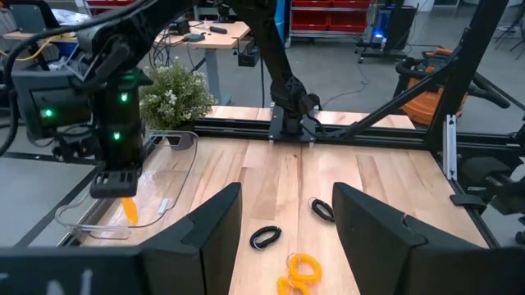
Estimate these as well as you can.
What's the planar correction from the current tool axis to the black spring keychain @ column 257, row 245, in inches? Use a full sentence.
For the TCP to aim directly at the black spring keychain @ column 257, row 245, the required in-plane correction is 0.9 inches to the left and 10.3 inches down.
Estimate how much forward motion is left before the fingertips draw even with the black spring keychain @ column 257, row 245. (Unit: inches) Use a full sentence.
The along-axis distance from the fingertips to the black spring keychain @ column 257, row 245 works out to 11.2 inches.
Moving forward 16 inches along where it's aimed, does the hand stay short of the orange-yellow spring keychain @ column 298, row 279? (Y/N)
N
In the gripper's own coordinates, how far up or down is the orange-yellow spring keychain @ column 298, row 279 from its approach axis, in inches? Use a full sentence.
In the tool frame, the up-or-down offset from the tool line to the orange-yellow spring keychain @ column 298, row 279 is 10.9 inches down.
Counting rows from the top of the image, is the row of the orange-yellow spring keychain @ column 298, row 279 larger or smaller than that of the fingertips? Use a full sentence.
The row number is larger for the orange-yellow spring keychain @ column 298, row 279.
